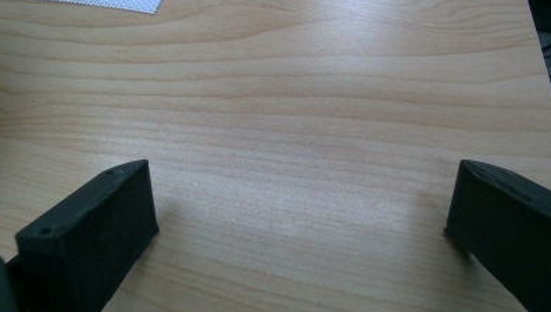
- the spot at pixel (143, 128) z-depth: 11.4 cm
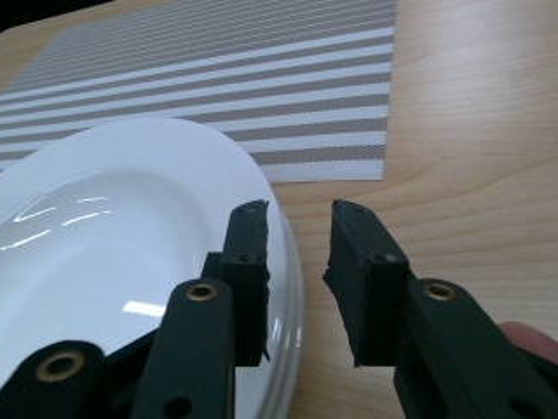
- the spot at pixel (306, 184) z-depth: 21.4 cm
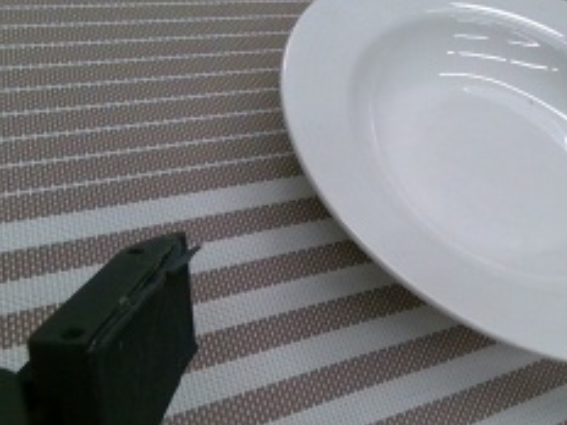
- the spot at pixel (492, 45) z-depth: 26.3 cm
